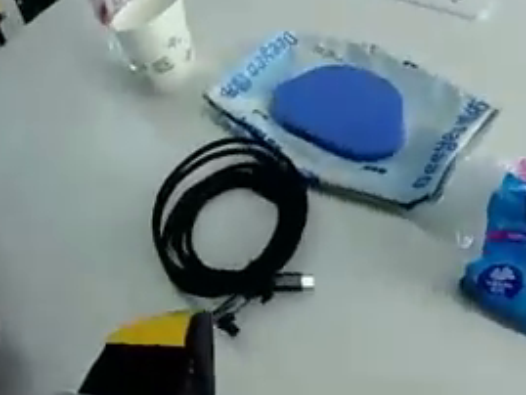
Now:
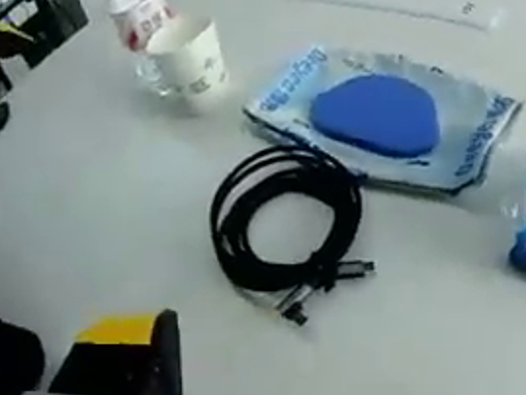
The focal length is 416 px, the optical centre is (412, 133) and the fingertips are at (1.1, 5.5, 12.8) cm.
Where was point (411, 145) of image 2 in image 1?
[371, 148]
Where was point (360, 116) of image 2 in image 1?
[322, 110]
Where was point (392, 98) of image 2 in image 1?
[357, 93]
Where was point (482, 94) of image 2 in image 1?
[455, 97]
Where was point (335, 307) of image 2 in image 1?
[270, 320]
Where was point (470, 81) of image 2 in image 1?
[444, 79]
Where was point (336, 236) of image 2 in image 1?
[277, 243]
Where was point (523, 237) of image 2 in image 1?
[473, 269]
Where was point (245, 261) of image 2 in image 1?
[185, 262]
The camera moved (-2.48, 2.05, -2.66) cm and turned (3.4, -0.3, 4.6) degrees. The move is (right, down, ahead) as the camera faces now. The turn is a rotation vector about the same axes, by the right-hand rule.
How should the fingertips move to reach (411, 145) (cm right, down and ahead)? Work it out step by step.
Match in image 1: (371, 148)
Lens distortion: small
Corrected for the turn = (371, 148) rotated by (-3.4, 0.3, -4.6) degrees = (375, 176)
Disparity in x = 375 - 411 = -36 px
Pixels from centre = 375 - 412 = -37 px
Depth = (focal length × move right - pixels from centre × move ahead) / disparity = (416 × (-2.48) - (-37) × (-2.66)) / (-36) = (-1031.68 - 98.42) / (-36) = -1130.1 / (-36) = 31.4 cm
Right of the camera = (x - centre x) × depth / focal length = (411 - 412) × 31.4 / 416 = -0.1 cm
Down from the camera = (y - centre y) × depth / focal length = (145 - 133) × 31.4 / 416 = 0.9 cm
From the fingertips = (right, down, depth) - fingertips = (-0.1, 0.9, 31.4) - (1.1, 5.5, 12.8) = (-1.2, -4.6, 18.6) cm
If I closed now, would that point be between the fingertips? no
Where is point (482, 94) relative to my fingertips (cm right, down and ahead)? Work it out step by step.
Match in image 1: (455, 97)
Lens distortion: small
Corrected for the turn = (455, 97) rotated by (-3.4, 0.3, -4.6) degrees = (455, 118)
Disparity in x = 455 - 482 = -27 px
Pixels from centre = 455 - 412 = 43 px
Depth = (focal length × move right - pixels from centre × move ahead) / disparity = (416 × (-2.48) - 43 × (-2.66)) / (-27) = (-1031.68 - (-114.38)) / (-27) = -917.3 / (-27) = 34.0 cm
Right of the camera = (x - centre x) × depth / focal length = (482 - 412) × 34.0 / 416 = 5.7 cm
Down from the camera = (y - centre y) × depth / focal length = (94 - 133) × 34.0 / 416 = -3.2 cm
From the fingertips = (right, down, depth) - fingertips = (5.7, -3.2, 34.0) - (1.1, 5.5, 12.8) = (4.6, -8.7, 21.2) cm
If I closed now, would that point be between the fingertips? no
